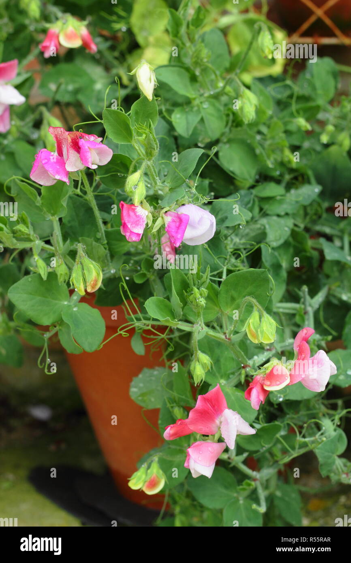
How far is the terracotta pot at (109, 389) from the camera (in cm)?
97.4
